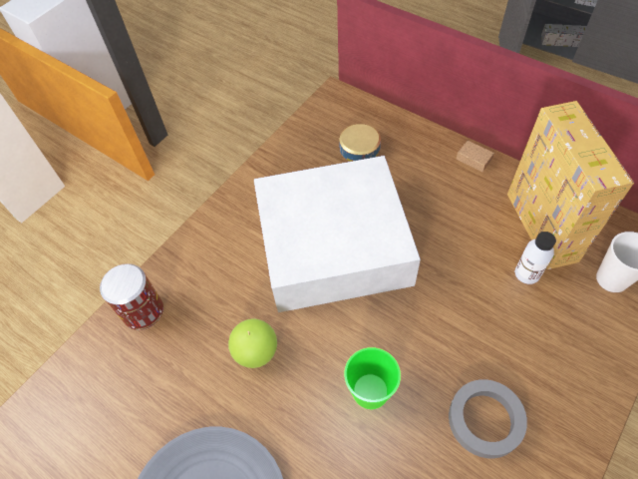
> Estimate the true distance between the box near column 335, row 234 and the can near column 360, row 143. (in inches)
It comes to 10.7 inches.
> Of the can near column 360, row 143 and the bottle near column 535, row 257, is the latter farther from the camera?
nope
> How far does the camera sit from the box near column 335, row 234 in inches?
About 36.8 inches.
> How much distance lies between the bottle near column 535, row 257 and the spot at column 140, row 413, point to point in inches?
Close to 27.2 inches.
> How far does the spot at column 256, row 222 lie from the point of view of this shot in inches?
Maybe 42.1 inches.
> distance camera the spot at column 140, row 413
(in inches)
It's about 34.6 inches away.
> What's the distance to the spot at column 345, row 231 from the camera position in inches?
Its depth is about 36.9 inches.
